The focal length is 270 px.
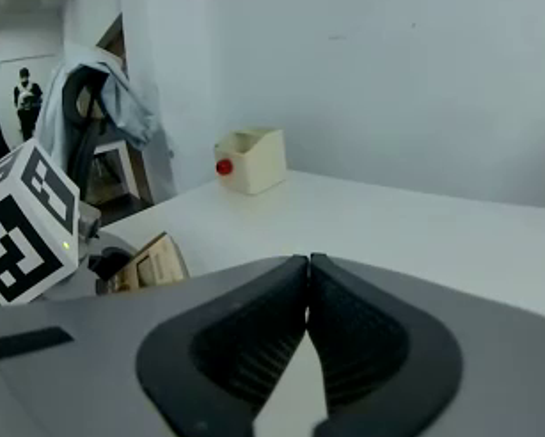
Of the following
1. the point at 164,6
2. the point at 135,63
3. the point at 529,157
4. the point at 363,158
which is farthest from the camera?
the point at 135,63

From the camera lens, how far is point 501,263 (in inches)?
9.79

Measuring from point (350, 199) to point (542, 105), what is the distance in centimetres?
36.9

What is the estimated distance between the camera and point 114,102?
24.30 inches

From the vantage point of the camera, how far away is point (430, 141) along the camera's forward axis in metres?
0.454

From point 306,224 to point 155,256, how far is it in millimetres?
227

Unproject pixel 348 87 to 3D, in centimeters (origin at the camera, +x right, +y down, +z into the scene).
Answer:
(16.7, -28.3, 52.6)

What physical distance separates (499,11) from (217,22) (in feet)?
2.720

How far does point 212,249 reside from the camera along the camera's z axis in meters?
0.399

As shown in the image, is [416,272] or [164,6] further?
[164,6]

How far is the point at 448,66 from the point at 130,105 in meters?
0.767

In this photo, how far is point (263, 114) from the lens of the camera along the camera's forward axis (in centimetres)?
76.6

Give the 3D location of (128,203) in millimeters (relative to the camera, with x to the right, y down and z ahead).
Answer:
(-779, -47, 1436)

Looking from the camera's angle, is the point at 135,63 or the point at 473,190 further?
the point at 135,63

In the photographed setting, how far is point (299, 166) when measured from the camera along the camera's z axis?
754 mm

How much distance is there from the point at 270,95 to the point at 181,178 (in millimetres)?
478

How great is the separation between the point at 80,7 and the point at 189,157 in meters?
2.547

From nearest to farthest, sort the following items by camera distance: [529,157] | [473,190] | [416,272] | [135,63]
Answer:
[416,272] < [529,157] < [473,190] < [135,63]

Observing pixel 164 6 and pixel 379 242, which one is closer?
pixel 379 242

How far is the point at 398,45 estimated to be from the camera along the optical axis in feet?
1.312

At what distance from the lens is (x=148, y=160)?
3.726ft

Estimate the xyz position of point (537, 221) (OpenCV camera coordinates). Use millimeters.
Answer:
(350, 33, 272)

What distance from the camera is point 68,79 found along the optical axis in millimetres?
493
